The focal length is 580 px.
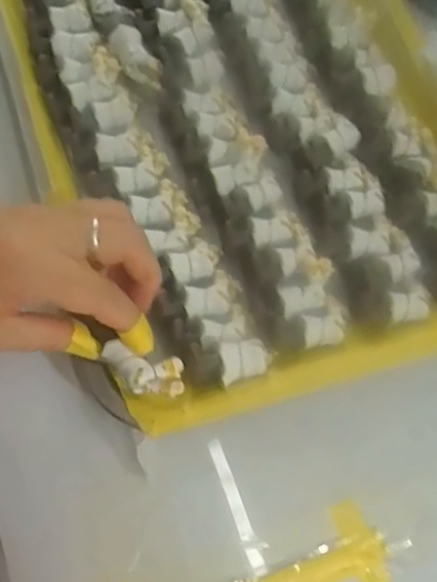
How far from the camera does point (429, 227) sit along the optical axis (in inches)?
13.42

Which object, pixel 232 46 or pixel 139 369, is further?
pixel 232 46

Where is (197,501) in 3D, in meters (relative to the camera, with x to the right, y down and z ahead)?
(-0.011, 0.104, 0.284)

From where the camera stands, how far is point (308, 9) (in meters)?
0.39

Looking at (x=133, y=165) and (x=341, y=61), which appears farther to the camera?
(x=341, y=61)

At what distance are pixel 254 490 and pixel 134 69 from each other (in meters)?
0.26

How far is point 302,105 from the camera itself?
0.36 m

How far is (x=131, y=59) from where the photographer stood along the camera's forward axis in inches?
14.15

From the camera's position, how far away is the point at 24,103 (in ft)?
1.15

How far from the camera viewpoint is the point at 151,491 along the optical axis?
285mm

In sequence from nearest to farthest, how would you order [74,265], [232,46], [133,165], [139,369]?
[74,265] < [139,369] < [133,165] < [232,46]

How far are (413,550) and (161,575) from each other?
0.12 metres

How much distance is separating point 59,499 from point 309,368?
0.14 m

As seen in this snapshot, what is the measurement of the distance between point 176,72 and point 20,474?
0.821 feet

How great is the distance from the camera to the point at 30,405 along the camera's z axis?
29.2 centimetres

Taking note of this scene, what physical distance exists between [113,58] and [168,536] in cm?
27.9

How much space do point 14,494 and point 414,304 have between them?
0.755ft

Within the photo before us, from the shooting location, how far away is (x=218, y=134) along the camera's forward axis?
13.83 inches

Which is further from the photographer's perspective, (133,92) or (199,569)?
(133,92)

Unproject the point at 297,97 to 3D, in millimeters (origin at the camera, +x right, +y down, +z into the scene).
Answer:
(47, -118, 364)

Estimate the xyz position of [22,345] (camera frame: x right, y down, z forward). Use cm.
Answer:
(-8.8, 2.5, 25.7)

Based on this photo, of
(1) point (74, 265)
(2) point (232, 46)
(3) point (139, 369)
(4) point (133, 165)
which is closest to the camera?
(1) point (74, 265)

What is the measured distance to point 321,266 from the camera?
0.32 meters
